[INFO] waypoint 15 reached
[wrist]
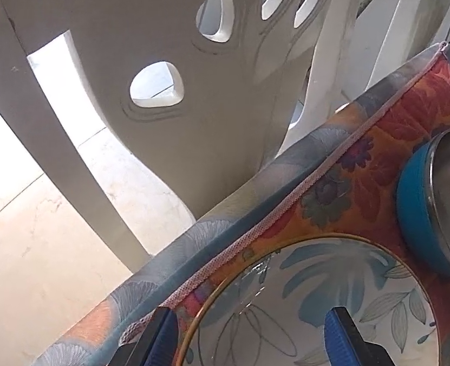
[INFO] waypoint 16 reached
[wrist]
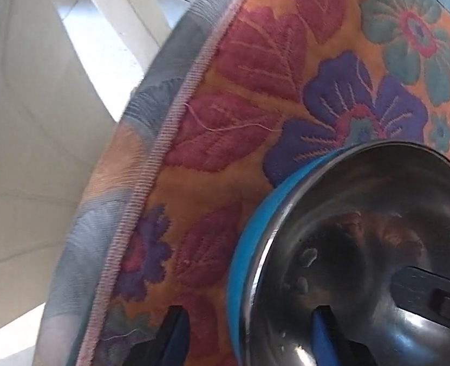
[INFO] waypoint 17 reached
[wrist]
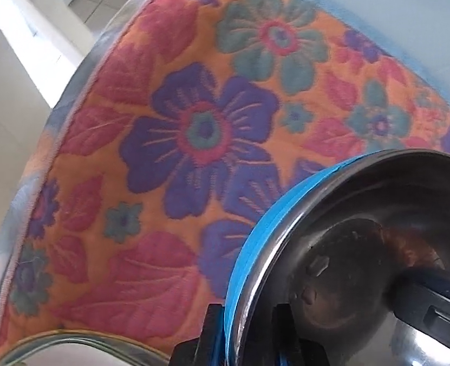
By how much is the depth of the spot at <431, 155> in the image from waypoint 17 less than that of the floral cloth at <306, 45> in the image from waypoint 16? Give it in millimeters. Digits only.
66
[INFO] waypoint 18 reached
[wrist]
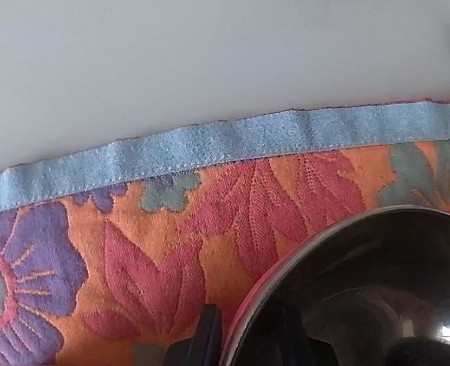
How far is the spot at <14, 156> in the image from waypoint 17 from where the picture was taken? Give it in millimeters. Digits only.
286
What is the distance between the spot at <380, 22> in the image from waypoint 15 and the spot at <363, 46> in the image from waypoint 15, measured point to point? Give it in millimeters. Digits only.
118
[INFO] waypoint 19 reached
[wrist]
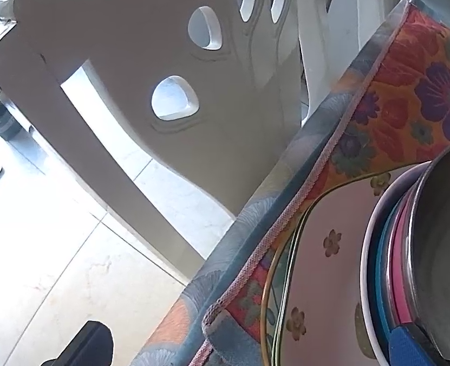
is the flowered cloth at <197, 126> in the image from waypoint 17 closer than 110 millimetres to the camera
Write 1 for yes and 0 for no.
0
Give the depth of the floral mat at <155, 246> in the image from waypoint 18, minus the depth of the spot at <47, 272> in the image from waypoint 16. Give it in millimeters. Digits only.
-102
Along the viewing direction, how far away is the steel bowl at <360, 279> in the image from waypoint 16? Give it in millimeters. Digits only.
124
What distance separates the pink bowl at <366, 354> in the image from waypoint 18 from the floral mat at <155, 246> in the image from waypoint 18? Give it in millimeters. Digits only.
110
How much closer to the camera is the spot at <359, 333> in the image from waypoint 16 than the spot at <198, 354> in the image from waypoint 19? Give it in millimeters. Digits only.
60
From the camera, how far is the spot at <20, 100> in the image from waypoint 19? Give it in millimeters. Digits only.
131
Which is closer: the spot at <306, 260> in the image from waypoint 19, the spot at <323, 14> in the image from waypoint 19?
spot at <306, 260> in the image from waypoint 19
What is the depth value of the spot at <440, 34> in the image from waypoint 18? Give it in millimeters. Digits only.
185
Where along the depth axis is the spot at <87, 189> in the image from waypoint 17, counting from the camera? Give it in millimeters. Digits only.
209
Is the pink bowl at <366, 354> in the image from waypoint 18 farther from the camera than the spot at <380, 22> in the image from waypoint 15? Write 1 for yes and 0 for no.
0
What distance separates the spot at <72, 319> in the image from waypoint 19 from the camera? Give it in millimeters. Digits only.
861
